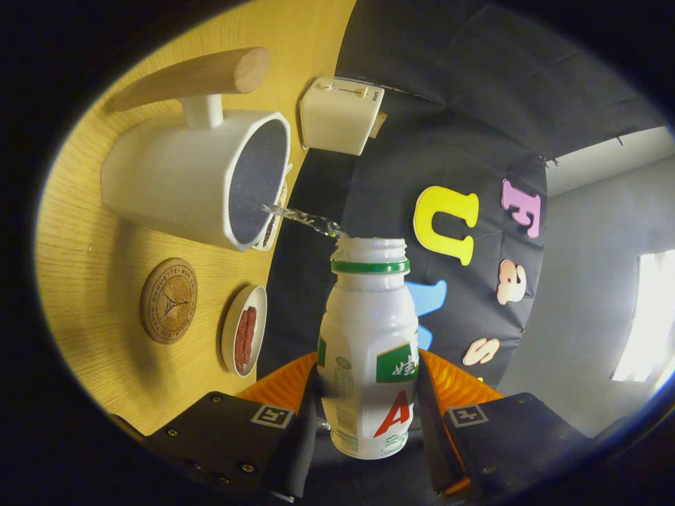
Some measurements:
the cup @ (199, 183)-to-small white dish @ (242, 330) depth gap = 28.1cm.
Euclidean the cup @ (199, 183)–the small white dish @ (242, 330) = 35.2cm.
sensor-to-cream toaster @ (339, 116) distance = 37.9cm.
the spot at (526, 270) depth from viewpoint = 82.6cm.
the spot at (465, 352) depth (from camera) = 76.7cm.
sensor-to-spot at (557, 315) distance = 97.2cm.
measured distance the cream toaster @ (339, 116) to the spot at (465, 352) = 102.2cm.
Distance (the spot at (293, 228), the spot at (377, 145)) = 47.6cm.
